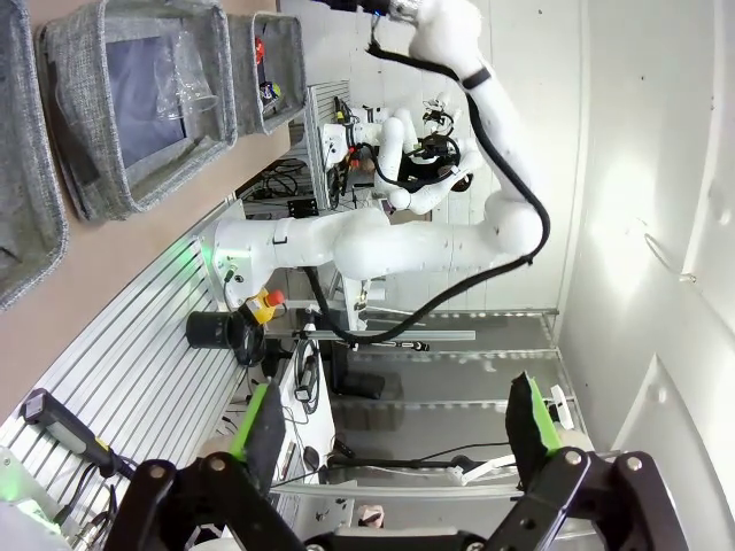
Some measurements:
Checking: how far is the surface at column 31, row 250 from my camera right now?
Approx. 10.5 in
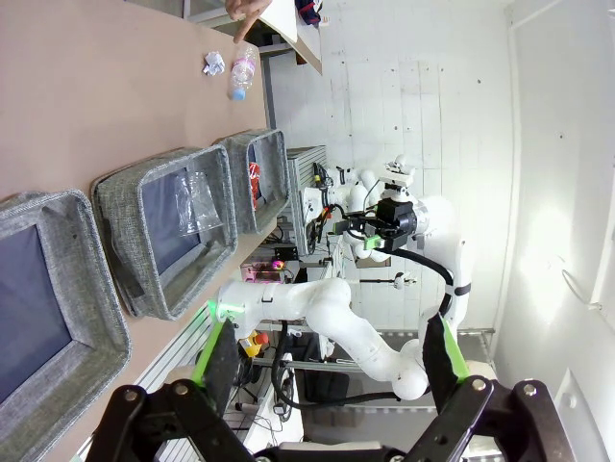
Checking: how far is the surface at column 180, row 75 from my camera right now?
Approx. 23.7 in
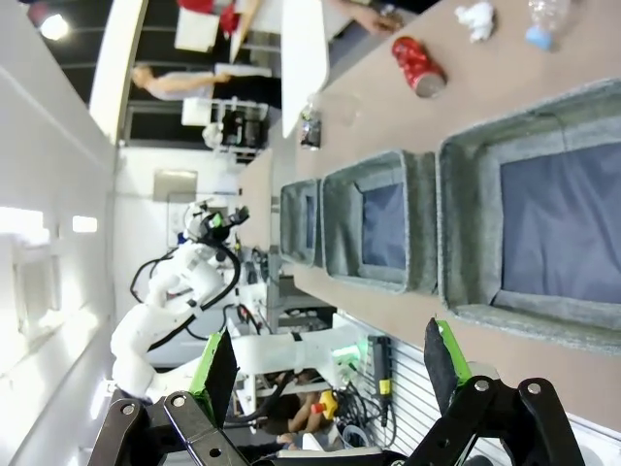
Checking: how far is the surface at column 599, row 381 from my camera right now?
Approx. 10.3 in
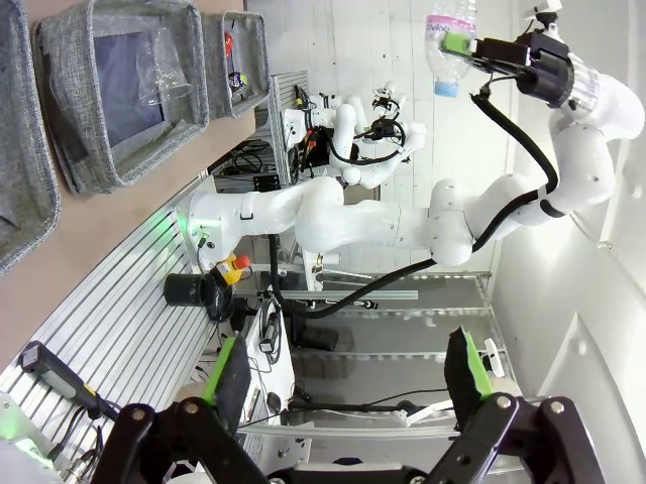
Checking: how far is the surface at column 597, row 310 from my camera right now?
Approx. 73.1 in
